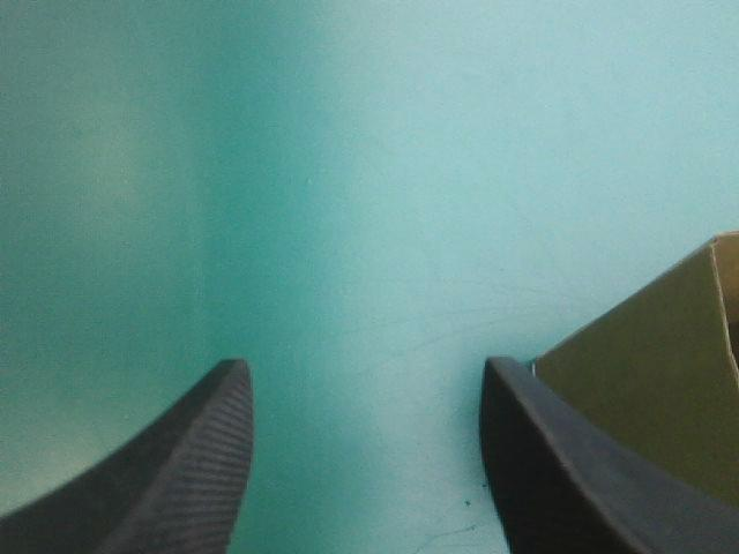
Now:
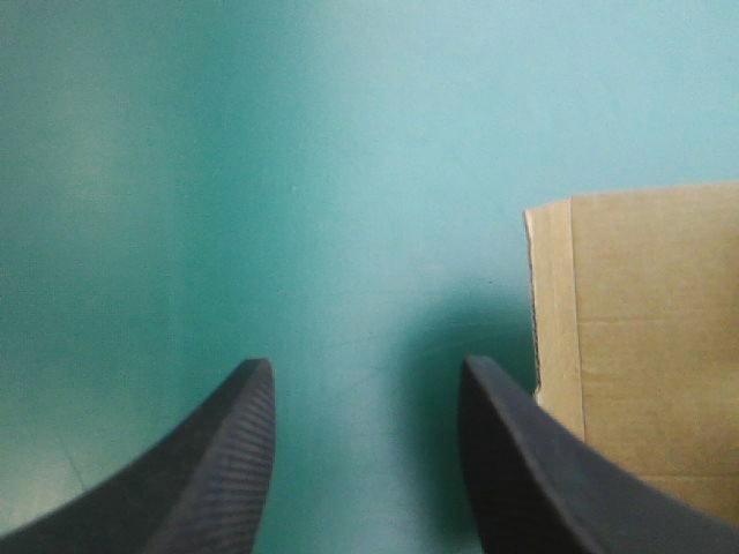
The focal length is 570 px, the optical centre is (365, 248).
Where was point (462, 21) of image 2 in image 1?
[468, 17]
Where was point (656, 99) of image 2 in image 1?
[660, 89]
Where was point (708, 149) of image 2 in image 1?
[712, 136]
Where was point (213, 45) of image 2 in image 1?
[228, 47]
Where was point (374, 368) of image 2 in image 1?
[388, 353]
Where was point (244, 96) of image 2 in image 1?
[259, 95]
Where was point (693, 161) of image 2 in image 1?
[698, 148]
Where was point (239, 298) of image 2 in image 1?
[258, 287]
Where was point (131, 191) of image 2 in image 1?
[154, 187]
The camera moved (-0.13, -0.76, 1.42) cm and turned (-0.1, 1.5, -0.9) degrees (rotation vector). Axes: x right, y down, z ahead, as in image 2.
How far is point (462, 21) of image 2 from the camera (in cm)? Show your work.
Match in image 1: (468, 17)
Lens distortion: small
With the camera's turn undone = (468, 17) rotated by (0.1, -1.5, 0.9) degrees = (456, 18)
Shift in x = 456 - 462 = -6 px, too small to triangulate
Depth by eye ~ 42.0 cm
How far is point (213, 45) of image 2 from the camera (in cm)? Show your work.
Match in image 1: (228, 47)
Lens distortion: small
With the camera's turn undone = (228, 47) rotated by (0.1, -1.5, 0.9) degrees = (215, 42)
Shift in y = 42 - 45 = -3 px, too small to triangulate
Depth by eye ~ 39.4 cm
